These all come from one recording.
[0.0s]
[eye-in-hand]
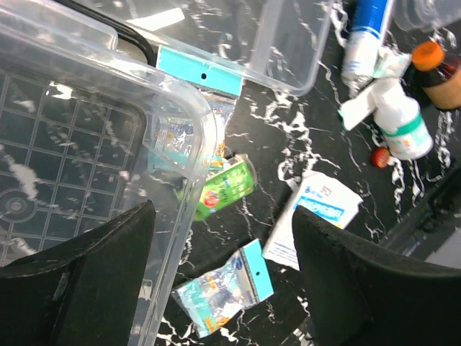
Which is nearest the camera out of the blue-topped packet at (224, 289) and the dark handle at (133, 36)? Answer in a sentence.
Between the blue-topped packet at (224, 289) and the dark handle at (133, 36), the lens is nearest to the dark handle.

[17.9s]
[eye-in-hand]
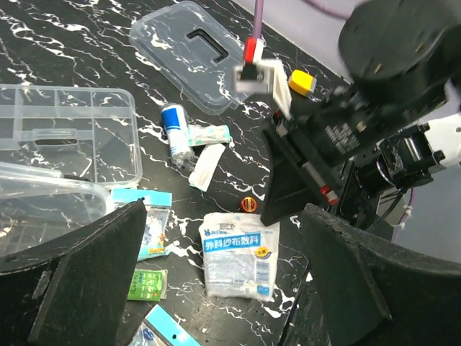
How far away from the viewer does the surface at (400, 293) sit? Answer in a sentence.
The depth of the surface at (400, 293) is 2.6 in.

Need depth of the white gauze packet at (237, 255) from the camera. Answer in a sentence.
The camera is separated from the white gauze packet at (237, 255) by 13.3 in.

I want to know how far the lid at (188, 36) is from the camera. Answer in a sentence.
Relative to the camera, the lid at (188, 36) sits at a depth of 20.3 in.

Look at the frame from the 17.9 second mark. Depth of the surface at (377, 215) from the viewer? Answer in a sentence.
Looking through the camera, the surface at (377, 215) is about 20.1 in away.

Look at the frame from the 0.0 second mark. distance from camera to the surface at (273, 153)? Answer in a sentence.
The camera is separated from the surface at (273, 153) by 11.5 in.

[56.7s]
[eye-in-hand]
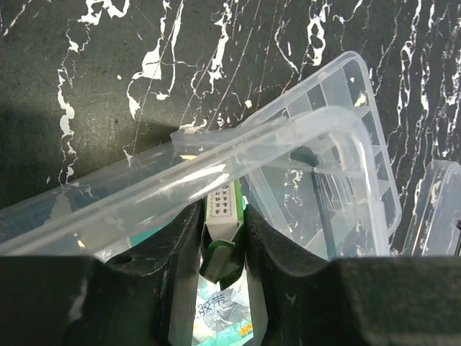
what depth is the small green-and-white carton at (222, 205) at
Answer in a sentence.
The small green-and-white carton at (222, 205) sits 4.9 in from the camera.

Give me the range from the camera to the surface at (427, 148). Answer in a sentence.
The surface at (427, 148) is at a depth of 15.3 in.

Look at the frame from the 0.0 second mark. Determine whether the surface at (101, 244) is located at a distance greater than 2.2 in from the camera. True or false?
true

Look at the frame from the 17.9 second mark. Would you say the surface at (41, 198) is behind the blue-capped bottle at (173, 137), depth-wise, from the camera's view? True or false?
false

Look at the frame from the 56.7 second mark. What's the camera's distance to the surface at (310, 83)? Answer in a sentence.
The z-distance from the camera to the surface at (310, 83) is 9.6 in.

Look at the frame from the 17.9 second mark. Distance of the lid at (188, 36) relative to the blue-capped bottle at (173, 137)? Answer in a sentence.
Going straight from the blue-capped bottle at (173, 137) to the lid at (188, 36) covers 8.9 in.

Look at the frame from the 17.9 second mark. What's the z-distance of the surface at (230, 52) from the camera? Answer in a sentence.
The depth of the surface at (230, 52) is 21.8 in.

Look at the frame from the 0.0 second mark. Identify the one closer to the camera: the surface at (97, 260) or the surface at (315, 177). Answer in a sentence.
The surface at (97, 260) and the surface at (315, 177) differ in depth, and the closer of them is the surface at (97, 260).

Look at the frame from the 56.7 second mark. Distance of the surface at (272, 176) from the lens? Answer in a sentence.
In camera coordinates, the surface at (272, 176) has a depth of 9.6 in.

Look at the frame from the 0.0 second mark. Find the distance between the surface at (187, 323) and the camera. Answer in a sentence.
Judging by eye, the surface at (187, 323) is 11.6 in from the camera.

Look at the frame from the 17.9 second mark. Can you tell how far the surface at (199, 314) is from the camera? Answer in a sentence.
Relative to the camera, the surface at (199, 314) sits at a depth of 13.9 in.

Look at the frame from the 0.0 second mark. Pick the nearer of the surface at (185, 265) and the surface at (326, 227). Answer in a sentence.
Looking at the surface at (185, 265) and the surface at (326, 227), what sits nearer the lens is the surface at (326, 227).

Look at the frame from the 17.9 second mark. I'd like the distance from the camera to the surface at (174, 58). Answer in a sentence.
The range from the camera to the surface at (174, 58) is 19.9 in.

